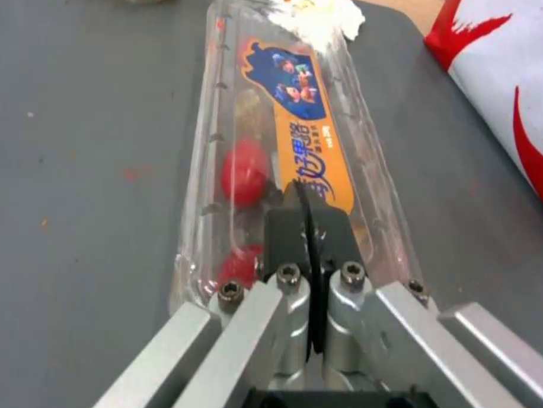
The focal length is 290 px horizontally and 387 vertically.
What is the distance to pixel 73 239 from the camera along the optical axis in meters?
0.133

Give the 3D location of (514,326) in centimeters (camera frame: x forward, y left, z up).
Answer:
(17.1, -14.6, -5.5)

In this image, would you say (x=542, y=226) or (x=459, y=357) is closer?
(x=459, y=357)

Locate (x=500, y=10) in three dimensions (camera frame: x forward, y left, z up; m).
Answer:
(0.259, -0.206, 0.131)

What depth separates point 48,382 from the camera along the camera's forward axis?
0.343ft

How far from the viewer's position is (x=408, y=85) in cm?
30.0

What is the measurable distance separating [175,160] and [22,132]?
79 millimetres

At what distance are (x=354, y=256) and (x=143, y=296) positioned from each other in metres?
0.091

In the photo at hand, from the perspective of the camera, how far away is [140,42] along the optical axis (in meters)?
0.222

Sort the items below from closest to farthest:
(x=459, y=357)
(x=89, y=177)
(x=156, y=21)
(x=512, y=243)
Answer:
(x=459, y=357) < (x=89, y=177) < (x=512, y=243) < (x=156, y=21)

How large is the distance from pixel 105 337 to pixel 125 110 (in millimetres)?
110

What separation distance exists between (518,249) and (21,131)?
0.325 meters

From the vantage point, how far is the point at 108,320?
0.120 m

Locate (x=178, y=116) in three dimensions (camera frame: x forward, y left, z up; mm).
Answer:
(191, 61, 43)

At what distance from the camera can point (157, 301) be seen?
5.06 inches

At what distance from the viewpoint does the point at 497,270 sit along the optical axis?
0.192 metres

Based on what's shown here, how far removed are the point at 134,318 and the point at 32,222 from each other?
60 millimetres

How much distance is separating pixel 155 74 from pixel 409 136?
209mm

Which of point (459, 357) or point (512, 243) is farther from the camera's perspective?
point (512, 243)

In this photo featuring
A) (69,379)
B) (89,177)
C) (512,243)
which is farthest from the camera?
(512,243)

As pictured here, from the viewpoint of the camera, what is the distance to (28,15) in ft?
0.677

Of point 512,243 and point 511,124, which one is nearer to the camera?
point 512,243

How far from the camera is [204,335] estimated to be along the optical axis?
0.264 feet
